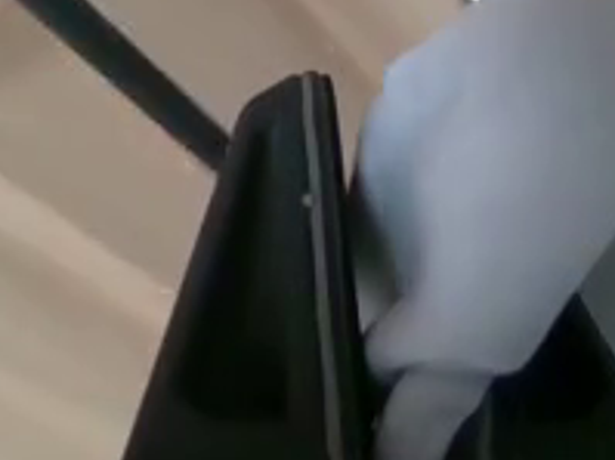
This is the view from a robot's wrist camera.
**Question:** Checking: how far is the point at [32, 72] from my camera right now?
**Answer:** It's about 634 mm away.

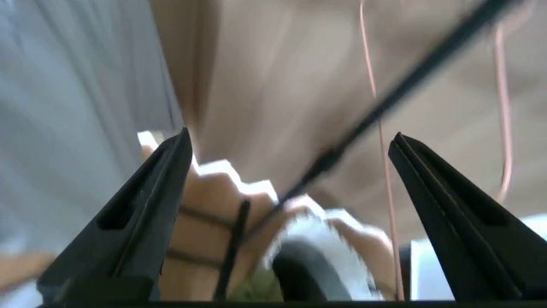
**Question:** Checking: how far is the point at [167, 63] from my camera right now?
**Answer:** It's about 619 mm away.

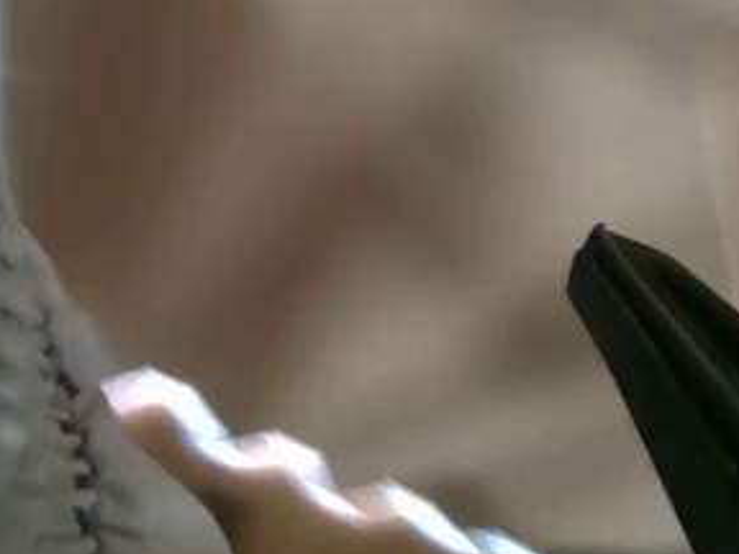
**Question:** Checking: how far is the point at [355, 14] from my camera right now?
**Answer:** It's about 431 mm away.

